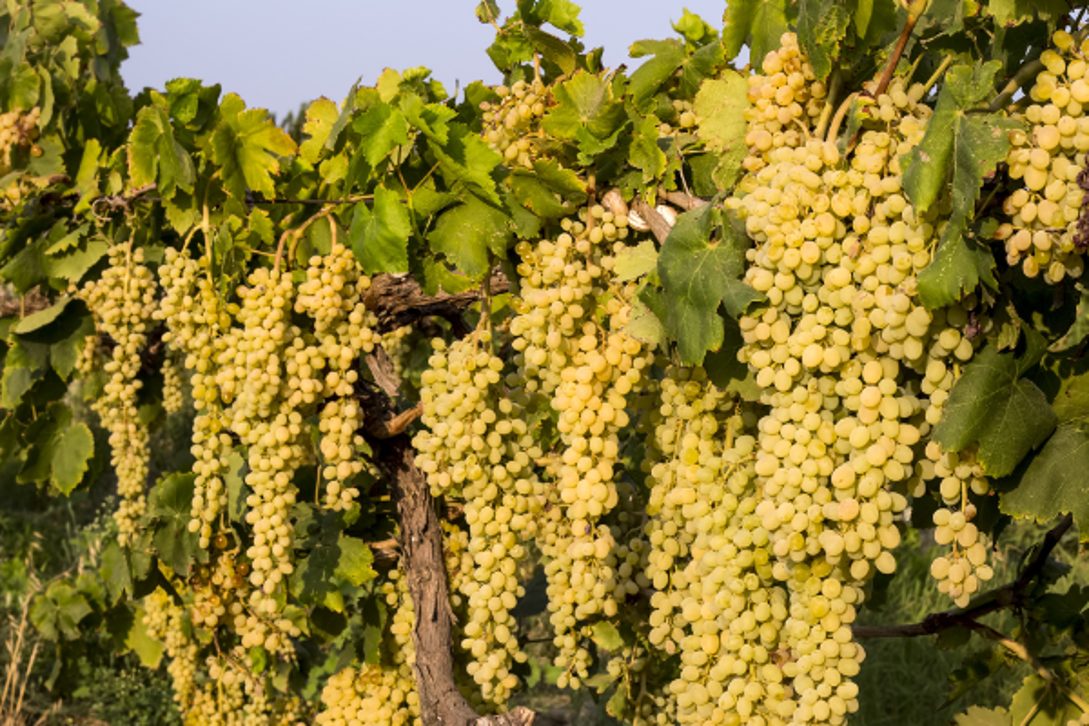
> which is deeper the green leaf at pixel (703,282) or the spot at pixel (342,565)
The spot at pixel (342,565).
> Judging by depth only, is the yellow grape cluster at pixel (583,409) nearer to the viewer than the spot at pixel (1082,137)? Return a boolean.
False
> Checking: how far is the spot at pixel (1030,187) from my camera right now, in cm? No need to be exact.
80 centimeters.
